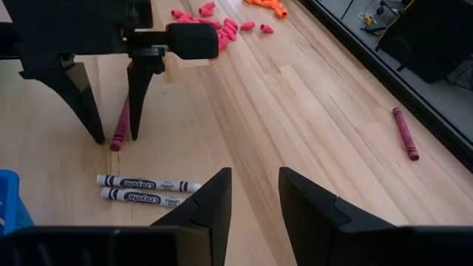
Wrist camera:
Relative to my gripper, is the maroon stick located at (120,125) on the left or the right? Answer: left
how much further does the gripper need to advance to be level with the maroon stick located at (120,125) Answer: 12.7 cm
